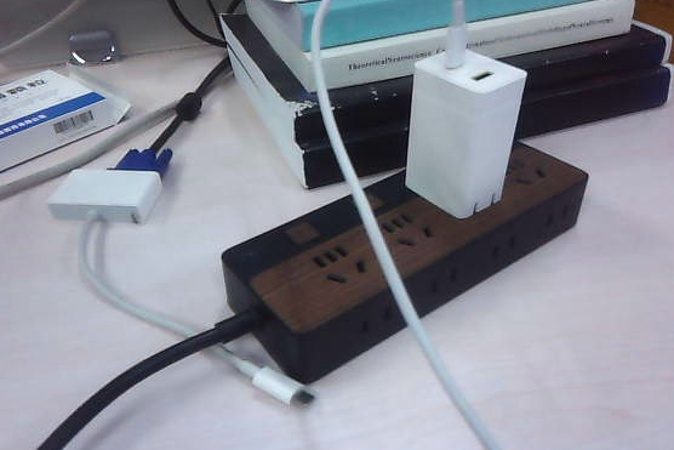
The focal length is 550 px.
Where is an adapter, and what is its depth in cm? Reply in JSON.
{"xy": [466, 104], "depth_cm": 24.2}
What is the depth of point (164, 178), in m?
0.38
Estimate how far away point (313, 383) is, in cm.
24.1
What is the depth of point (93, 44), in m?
0.54
